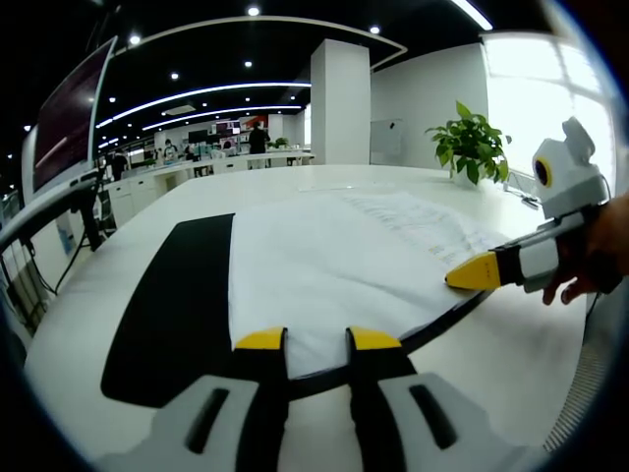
Which lies at a shorter distance from the camera: the surface at (472, 176) or the surface at (262, 202)?
=> the surface at (262, 202)
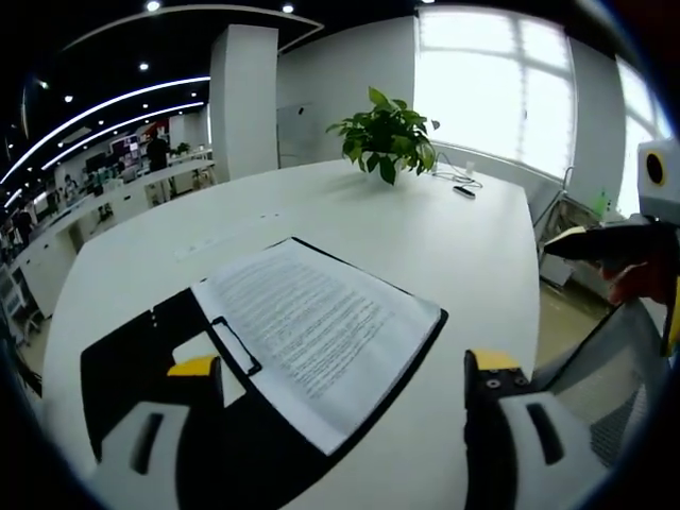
Which lies at a shorter distance from the camera: the surface at (361, 179) or the surface at (459, 228)?
=> the surface at (459, 228)
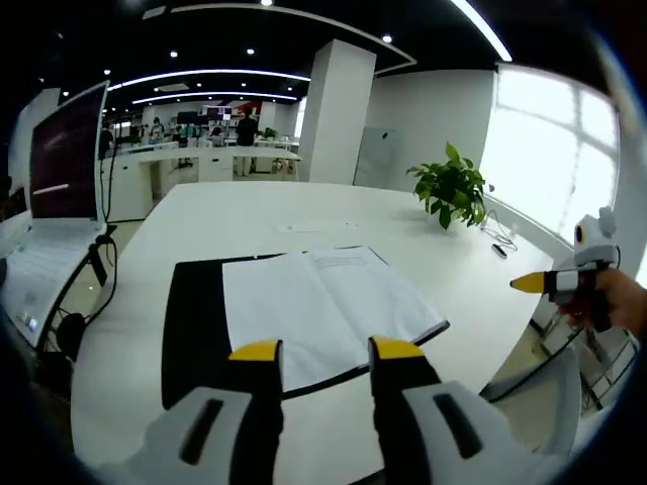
Which lies at a shorter distance from the camera: the surface at (361, 181) or the surface at (168, 317)?
=> the surface at (168, 317)
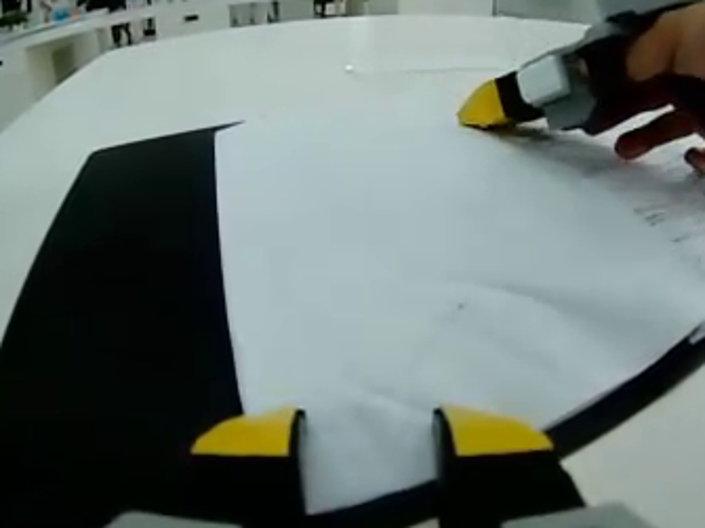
Which lies at a shorter distance from the camera: the surface at (146, 129) or the surface at (5, 102)?
=> the surface at (146, 129)
